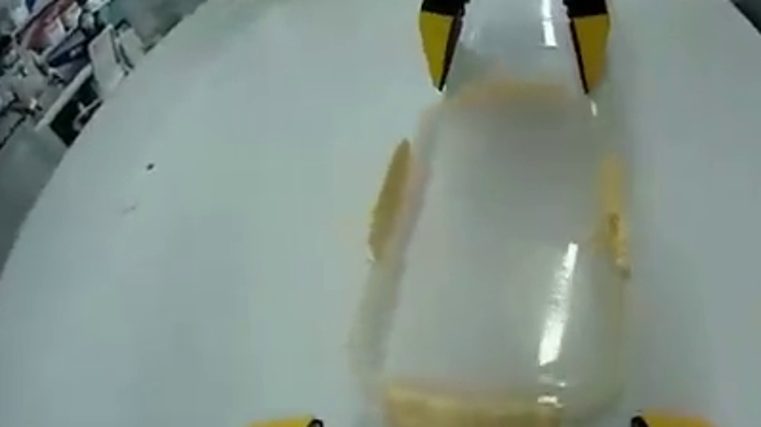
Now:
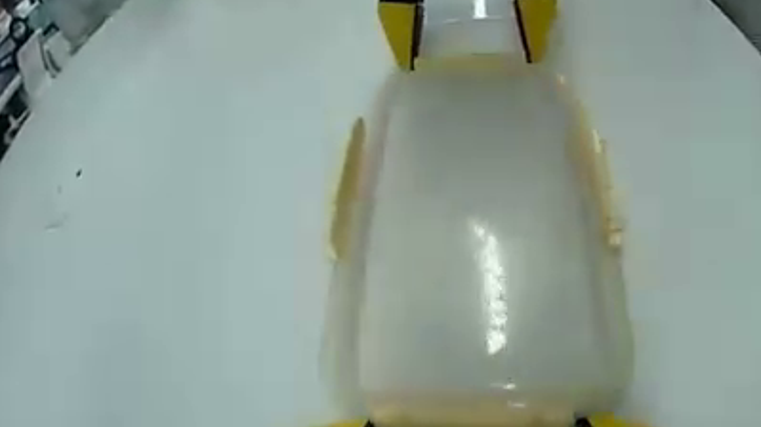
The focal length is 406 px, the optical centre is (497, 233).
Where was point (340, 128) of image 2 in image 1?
[389, 147]
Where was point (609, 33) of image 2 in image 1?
[655, 61]
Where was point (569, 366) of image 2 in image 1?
[581, 376]
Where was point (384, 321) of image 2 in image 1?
[417, 319]
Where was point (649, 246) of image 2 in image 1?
[671, 269]
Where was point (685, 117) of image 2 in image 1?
[721, 145]
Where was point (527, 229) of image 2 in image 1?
[557, 246]
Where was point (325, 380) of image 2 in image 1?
[358, 367]
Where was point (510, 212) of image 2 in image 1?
[543, 229]
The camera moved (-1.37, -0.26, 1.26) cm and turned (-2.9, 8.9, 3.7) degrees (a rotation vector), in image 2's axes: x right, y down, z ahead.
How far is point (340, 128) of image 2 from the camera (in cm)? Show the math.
Same point in image 1: (389, 147)
Lens distortion: too large to triangulate
Estimated depth: about 20.6 cm
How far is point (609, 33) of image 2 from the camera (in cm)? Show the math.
Same point in image 1: (655, 61)
Lens distortion: too large to triangulate
Estimated depth: about 24.4 cm
